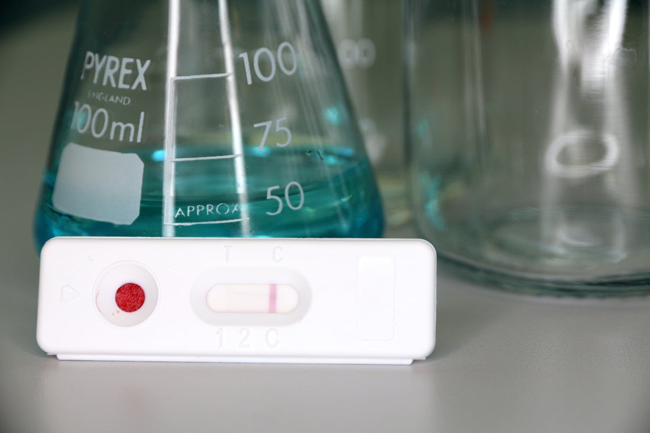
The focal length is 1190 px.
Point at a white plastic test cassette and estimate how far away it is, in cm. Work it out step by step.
Pixel: (238, 299)
Endpoints: (39, 299), (433, 302)
Span in the image = √((433 − 39)² + (302 − 299)²) = 394 px
Physical span ≈ 6.9 cm
Distance = focal length × physical span ÷ span in the image = 1190 × 6.9 ÷ 394 = 20.8 cm
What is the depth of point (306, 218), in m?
0.23
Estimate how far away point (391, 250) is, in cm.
20.7
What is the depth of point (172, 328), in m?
0.21
